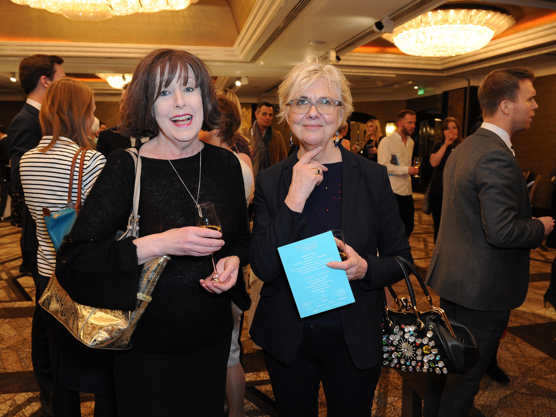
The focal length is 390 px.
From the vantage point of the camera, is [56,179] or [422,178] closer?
[56,179]

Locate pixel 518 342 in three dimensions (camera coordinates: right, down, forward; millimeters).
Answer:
(1937, 1083, 3216)

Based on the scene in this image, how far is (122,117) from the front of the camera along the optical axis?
1300 mm

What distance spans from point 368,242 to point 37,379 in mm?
2101

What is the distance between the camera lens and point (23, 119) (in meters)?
2.38

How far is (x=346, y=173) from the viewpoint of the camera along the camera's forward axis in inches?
56.5

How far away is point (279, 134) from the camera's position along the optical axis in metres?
5.18

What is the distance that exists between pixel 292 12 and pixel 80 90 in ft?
13.6

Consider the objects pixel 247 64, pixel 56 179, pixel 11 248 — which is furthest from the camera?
pixel 247 64

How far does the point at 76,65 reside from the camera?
8.57 meters

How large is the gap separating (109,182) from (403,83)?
470 inches

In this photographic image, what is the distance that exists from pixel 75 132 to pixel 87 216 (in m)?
0.99

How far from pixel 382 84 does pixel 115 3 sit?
8712mm

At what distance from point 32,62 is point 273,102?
1296cm

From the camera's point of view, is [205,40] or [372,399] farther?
[205,40]

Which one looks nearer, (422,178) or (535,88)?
(535,88)

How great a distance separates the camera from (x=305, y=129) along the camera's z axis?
1.39 metres

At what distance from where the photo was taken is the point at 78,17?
18.8 ft

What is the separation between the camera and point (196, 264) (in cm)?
129

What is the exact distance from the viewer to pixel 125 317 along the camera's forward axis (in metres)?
1.16

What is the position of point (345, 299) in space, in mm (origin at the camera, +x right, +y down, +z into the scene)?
(210, 284, 1233)

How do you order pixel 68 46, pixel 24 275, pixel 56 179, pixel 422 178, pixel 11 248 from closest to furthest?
pixel 56 179 → pixel 24 275 → pixel 11 248 → pixel 68 46 → pixel 422 178

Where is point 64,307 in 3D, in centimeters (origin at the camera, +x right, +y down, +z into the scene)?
(-66, 31, 121)
